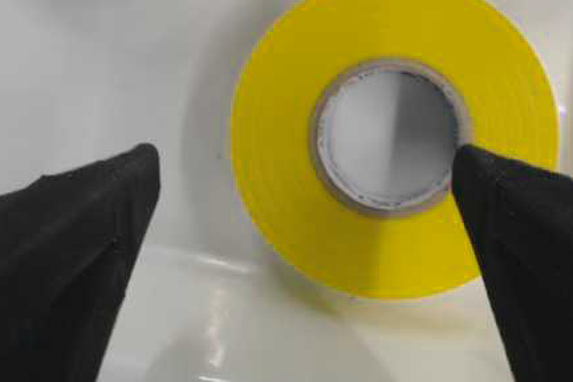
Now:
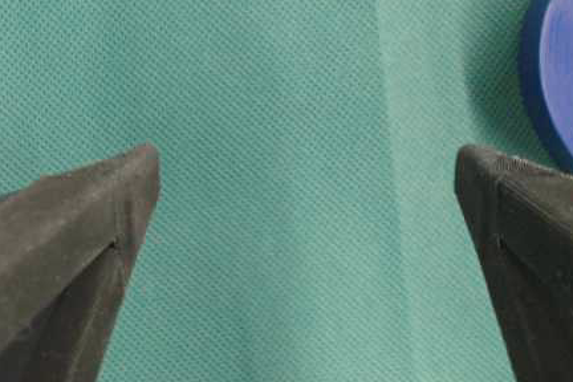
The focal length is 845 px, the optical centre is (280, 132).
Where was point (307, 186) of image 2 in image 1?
out of view
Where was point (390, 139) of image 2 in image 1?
out of view
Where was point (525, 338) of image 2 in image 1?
on the gripper
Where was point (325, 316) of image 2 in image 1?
out of view
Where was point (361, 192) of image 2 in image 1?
out of view
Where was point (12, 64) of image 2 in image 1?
out of view
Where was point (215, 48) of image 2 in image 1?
out of view
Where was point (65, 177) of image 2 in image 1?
on the gripper
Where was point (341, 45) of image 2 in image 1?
out of view
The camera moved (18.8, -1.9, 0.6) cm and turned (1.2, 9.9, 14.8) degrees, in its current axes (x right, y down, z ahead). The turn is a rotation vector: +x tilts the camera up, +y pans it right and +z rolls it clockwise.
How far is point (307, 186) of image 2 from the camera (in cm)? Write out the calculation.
Match in image 1: out of view, so can't triangulate
Depth ≈ 20.9 cm
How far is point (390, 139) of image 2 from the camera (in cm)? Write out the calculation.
Match in image 1: out of view, so can't triangulate
Depth ≈ 21.0 cm
